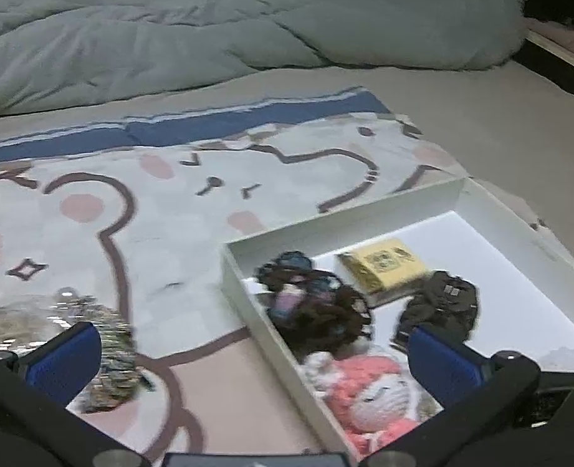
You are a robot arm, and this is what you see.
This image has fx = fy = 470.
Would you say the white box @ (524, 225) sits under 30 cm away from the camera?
Nope

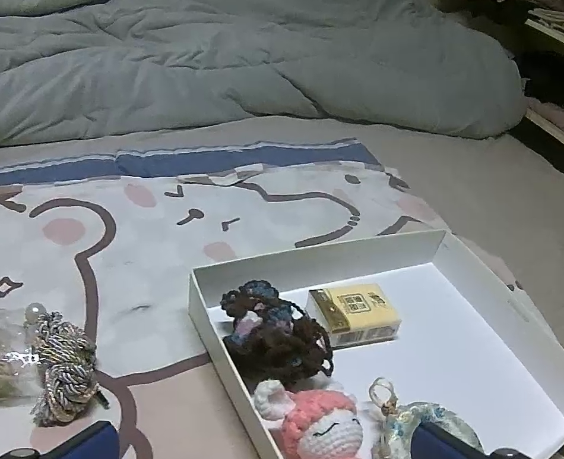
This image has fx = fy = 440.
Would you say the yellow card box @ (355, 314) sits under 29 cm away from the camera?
Nope

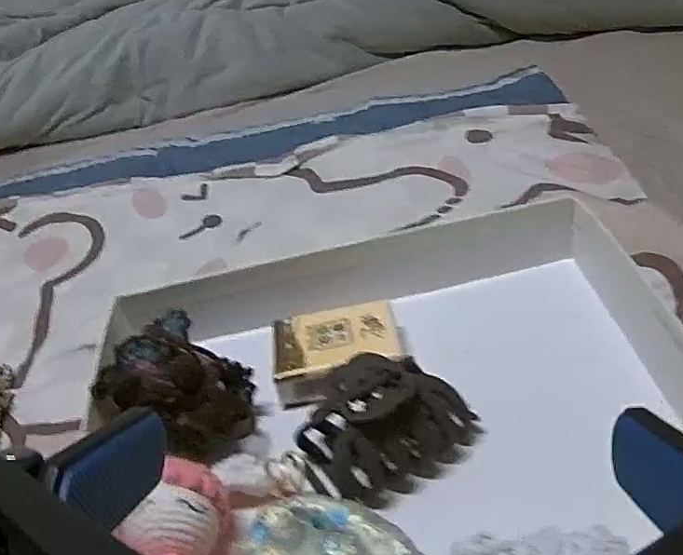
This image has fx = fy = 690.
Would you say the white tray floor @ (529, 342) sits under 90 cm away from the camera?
Yep

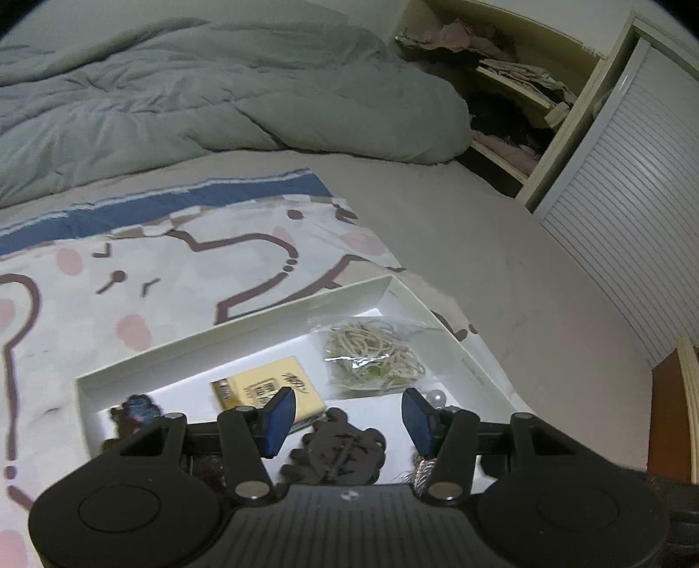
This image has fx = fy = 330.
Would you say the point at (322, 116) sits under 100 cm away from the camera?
Yep

